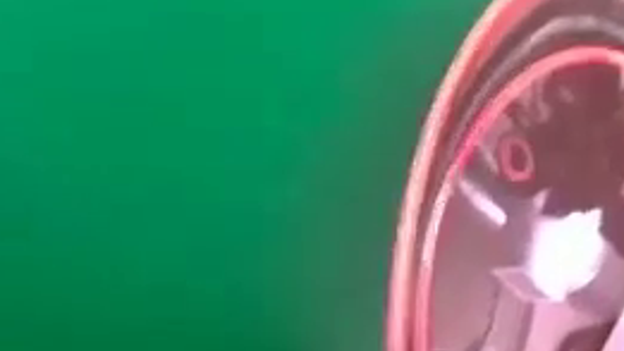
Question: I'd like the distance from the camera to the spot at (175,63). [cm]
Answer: I'd estimate 10.2 cm.

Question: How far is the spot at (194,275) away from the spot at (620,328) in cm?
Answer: 9.8 cm or so.

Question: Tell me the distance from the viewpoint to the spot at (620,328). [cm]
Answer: I'd say 15.6 cm.

